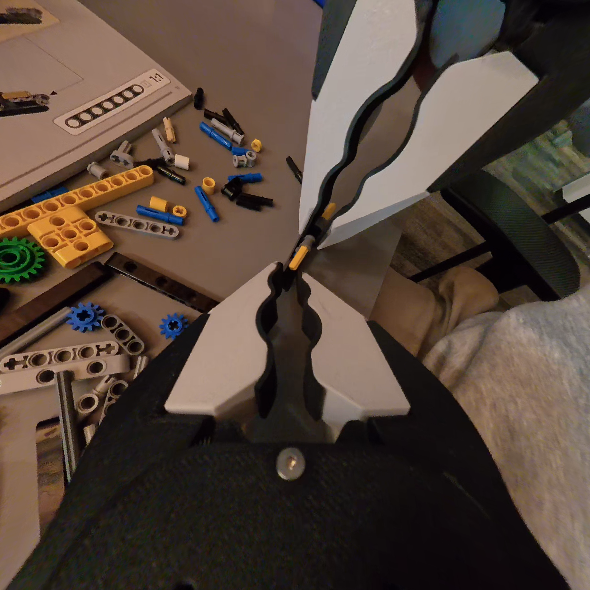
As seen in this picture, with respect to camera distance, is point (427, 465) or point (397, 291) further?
point (397, 291)

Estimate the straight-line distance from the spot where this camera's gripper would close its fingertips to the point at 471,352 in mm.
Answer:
142

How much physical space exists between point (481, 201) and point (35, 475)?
1.319 ft

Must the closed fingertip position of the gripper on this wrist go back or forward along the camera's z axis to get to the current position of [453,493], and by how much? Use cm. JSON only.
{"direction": "back", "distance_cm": 10.6}

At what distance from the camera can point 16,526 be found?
0.091 m

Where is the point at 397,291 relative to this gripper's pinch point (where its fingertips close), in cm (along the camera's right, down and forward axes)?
(10.8, 1.0, 10.7)

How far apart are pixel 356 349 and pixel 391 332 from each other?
15.3cm

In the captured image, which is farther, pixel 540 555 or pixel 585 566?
pixel 585 566

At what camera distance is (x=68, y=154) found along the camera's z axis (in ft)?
0.427

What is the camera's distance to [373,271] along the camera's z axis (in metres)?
0.196

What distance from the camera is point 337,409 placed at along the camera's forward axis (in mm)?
69

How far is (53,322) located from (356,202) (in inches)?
5.78

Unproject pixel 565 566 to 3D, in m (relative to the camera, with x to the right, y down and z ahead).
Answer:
(0.112, 0.112, 0.102)

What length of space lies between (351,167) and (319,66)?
0.136 metres

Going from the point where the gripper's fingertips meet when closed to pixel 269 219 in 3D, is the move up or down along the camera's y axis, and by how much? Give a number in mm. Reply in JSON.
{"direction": "up", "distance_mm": 38}

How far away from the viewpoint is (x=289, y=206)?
0.184m

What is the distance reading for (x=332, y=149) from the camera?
0.110 meters

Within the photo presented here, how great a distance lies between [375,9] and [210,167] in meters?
0.120

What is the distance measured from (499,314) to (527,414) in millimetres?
134

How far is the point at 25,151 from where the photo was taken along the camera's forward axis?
0.402 feet

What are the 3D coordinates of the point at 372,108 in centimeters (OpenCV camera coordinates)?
(3.2, -7.8, 10.4)

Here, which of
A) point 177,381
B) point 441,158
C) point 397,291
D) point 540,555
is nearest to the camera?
point 540,555

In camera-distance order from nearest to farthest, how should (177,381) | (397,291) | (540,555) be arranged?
(540,555)
(177,381)
(397,291)

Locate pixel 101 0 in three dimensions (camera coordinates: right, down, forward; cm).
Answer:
(-13.6, -20.7, 17.4)

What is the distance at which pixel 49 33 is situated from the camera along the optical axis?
148 millimetres

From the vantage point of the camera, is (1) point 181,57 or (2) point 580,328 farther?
(1) point 181,57

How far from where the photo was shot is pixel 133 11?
0.182 metres
